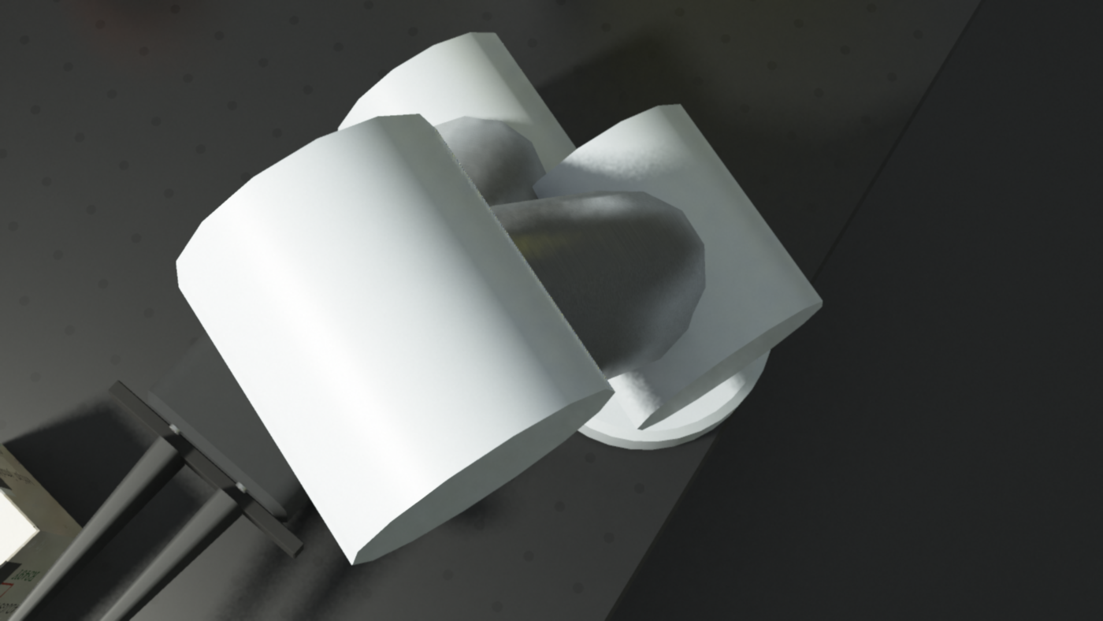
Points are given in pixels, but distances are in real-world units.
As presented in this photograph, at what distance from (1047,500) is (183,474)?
97.6 centimetres

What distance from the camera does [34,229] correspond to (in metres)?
0.67

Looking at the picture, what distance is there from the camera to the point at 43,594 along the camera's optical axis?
0.53m

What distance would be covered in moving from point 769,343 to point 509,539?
0.529ft

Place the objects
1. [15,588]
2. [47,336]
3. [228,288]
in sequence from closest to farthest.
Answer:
[228,288], [15,588], [47,336]

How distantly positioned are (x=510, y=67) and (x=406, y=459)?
0.918 ft

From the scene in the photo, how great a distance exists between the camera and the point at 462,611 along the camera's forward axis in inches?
24.89

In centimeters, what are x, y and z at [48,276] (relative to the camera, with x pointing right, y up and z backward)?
(-23.4, 1.6, -66.5)

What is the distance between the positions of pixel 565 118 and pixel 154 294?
0.689 feet

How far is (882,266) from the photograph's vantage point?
4.669ft

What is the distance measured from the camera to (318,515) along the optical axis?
641 mm

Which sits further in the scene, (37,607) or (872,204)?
(872,204)

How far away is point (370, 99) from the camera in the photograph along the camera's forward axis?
582 mm

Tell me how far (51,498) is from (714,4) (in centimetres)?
38.7

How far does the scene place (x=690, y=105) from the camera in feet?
2.25

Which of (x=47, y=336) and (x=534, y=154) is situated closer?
(x=534, y=154)

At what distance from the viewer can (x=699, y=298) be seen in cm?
50.7

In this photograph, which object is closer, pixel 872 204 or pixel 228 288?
pixel 228 288

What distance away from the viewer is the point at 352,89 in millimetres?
687

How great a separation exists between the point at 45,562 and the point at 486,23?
1.049 ft

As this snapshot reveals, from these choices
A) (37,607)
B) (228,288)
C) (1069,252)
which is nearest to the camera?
(228,288)

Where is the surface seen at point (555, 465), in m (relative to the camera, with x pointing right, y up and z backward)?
(0.002, -0.070, -0.647)

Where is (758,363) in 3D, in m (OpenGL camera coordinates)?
(0.090, -0.023, -0.623)
